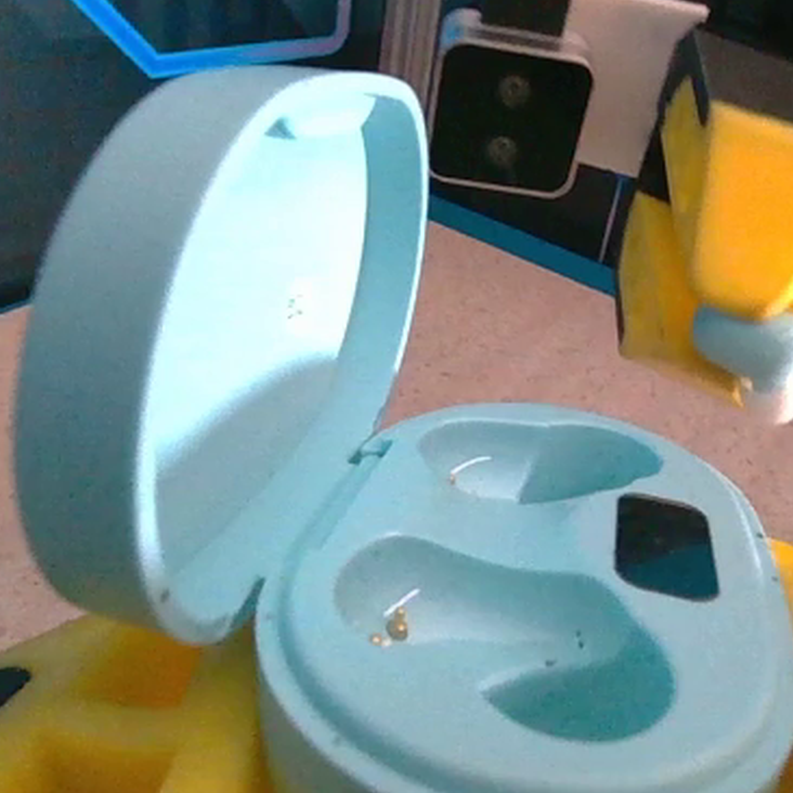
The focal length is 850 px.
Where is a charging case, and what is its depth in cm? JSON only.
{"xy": [508, 601], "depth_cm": 6.2}
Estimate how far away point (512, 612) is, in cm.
6.1
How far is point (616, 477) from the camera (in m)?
0.088
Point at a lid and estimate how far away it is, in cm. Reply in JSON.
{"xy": [228, 276], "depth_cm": 6.7}
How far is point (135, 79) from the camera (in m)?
0.630
